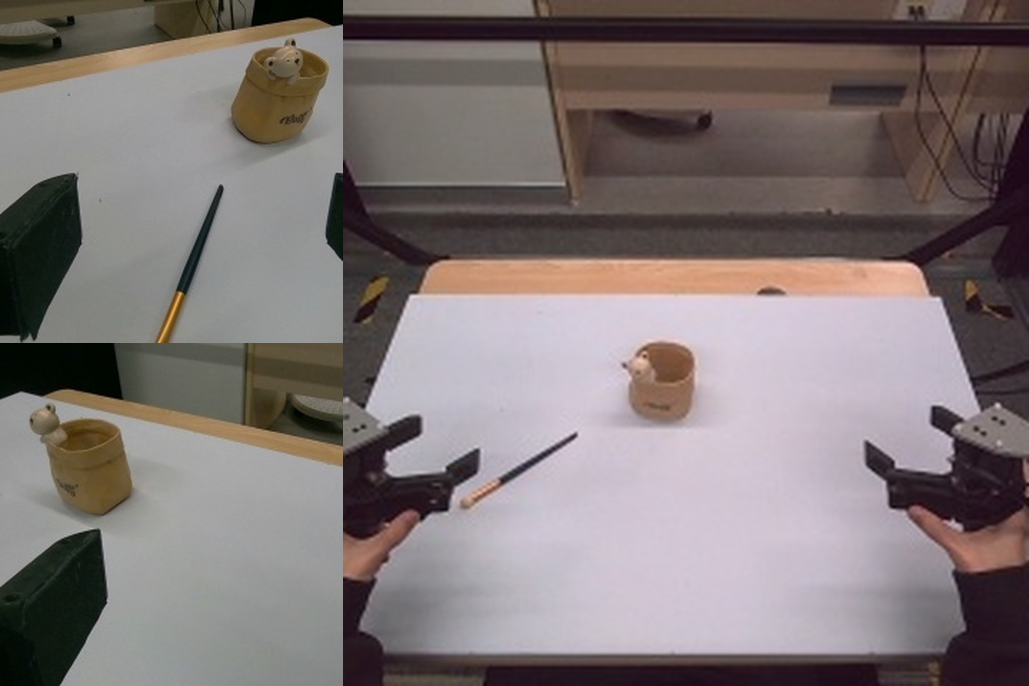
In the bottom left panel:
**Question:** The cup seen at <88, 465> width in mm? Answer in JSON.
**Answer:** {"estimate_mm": 76}

